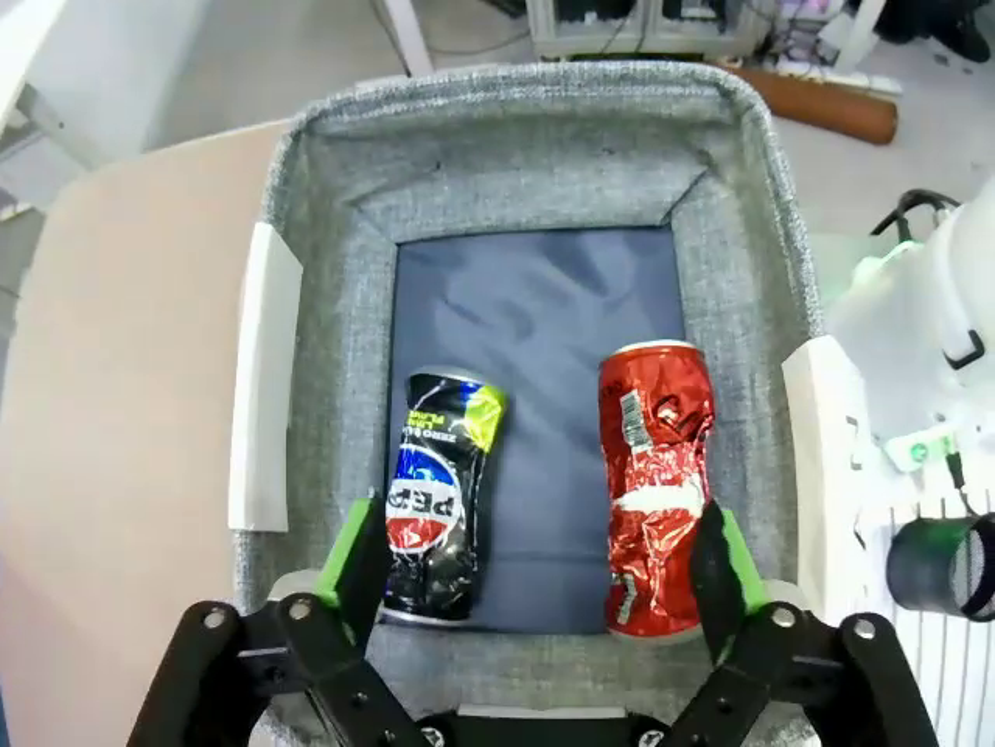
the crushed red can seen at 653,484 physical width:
4 cm
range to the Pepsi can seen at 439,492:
24 cm
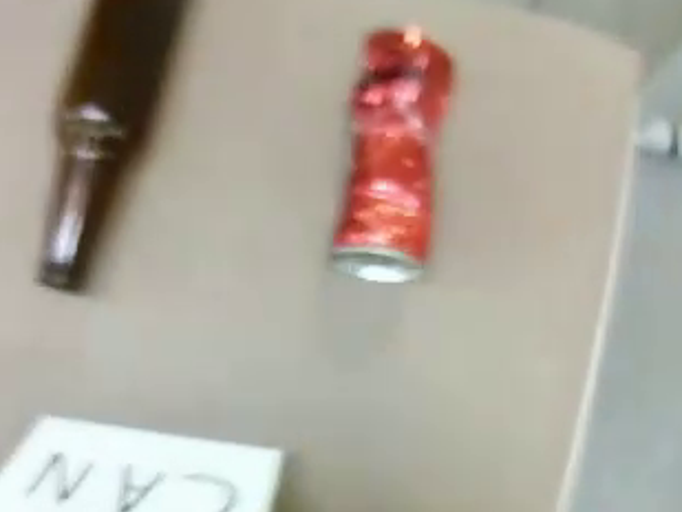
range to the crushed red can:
39 cm
